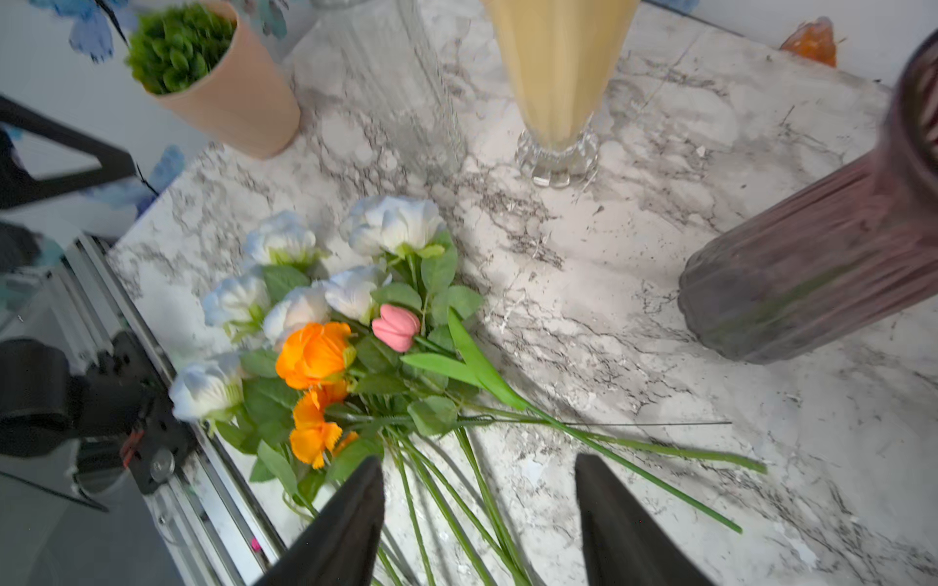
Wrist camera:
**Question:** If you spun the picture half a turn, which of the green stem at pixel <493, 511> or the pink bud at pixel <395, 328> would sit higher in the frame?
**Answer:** The green stem.

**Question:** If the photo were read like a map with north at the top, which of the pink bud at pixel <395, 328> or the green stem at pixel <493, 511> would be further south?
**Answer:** The green stem.

